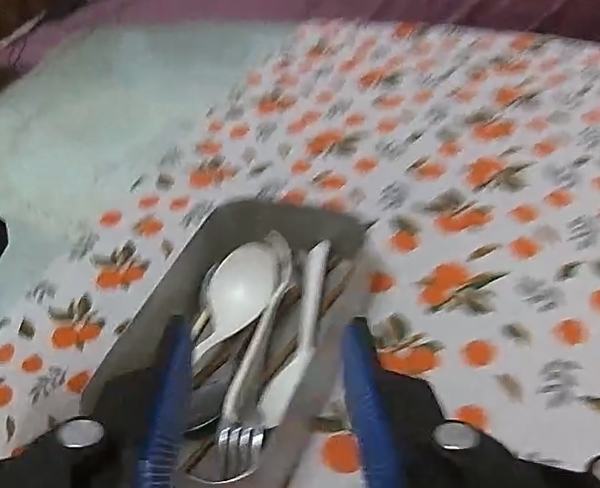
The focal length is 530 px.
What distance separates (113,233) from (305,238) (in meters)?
0.20

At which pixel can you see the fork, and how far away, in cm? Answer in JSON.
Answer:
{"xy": [241, 437], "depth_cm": 31.0}

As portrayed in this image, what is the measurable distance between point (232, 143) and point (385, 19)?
62.1 cm

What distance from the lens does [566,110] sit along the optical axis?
1.653ft

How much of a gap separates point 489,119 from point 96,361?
43.4 centimetres

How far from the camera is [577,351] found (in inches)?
12.38

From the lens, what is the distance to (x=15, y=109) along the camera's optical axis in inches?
30.67

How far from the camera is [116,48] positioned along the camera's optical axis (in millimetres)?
879

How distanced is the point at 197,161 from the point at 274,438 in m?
0.35

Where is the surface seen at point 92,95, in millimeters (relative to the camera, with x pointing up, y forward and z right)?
(222, 740, -313)

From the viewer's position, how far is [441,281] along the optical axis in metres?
0.38

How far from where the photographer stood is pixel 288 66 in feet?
2.22

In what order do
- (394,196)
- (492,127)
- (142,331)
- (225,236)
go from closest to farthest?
(142,331) < (225,236) < (394,196) < (492,127)

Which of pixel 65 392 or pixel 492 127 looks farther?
pixel 492 127

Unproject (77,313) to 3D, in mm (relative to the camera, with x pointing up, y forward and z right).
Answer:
(-61, 417, -185)

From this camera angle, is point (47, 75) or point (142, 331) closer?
point (142, 331)

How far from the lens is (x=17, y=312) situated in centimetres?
42.6

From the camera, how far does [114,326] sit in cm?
40.1
